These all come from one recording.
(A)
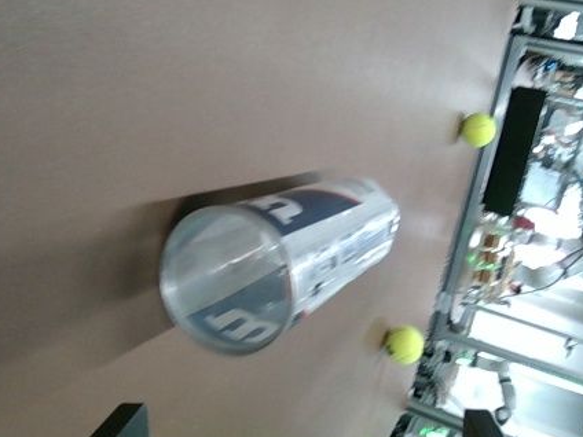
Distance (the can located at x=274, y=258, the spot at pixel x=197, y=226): 4.3 cm
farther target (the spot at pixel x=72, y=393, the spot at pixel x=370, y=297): the spot at pixel x=370, y=297
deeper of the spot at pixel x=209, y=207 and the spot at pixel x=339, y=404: the spot at pixel x=339, y=404
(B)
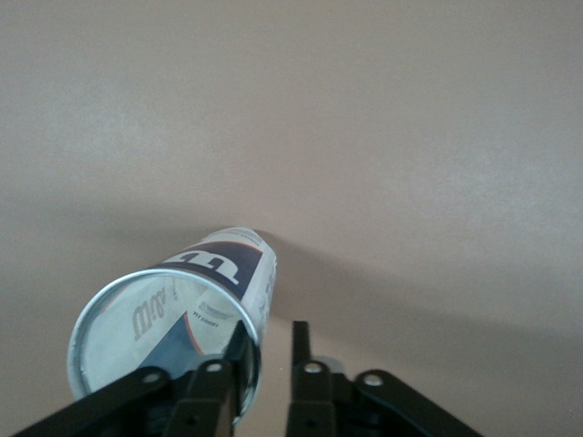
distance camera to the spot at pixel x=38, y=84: 34.6 cm
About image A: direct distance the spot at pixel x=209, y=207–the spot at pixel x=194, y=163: 2.7 cm
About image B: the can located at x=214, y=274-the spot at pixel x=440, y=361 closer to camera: the can located at x=214, y=274
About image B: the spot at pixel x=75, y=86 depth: 34.4 cm
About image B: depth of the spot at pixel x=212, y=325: 22.3 cm
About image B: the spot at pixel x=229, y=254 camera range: 18.3 cm
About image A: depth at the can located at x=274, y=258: 26.0 cm
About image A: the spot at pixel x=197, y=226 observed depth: 27.0 cm
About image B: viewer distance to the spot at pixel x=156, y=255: 34.9 cm
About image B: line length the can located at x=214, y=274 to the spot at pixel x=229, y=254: 3.6 cm
